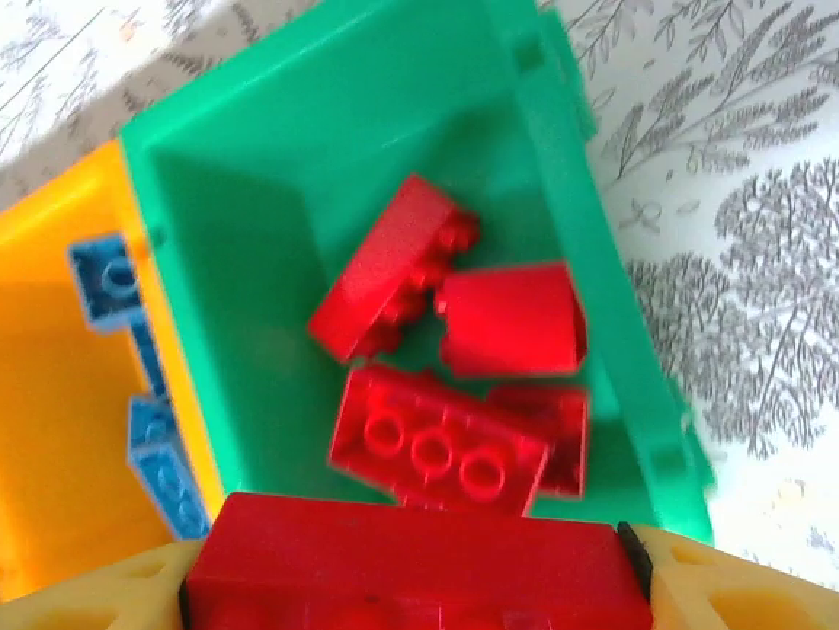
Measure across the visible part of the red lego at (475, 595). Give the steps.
True size ≈ 6.2 cm
Endpoints: (188, 595), (644, 595)
Apparent size = 644 − 188 = 456 px
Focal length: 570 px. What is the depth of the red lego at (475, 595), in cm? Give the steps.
Distance from the camera = focal length × true size ÷ apparent size = 570 × 6.2 ÷ 456 = 7.8 cm
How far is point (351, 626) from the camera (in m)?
0.078
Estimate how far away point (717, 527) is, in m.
0.184
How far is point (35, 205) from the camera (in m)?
0.187
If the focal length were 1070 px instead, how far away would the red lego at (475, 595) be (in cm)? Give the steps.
Distance from the camera = focal length × true size ÷ apparent size = 1070 × 6.2 ÷ 456 = 14.5 cm
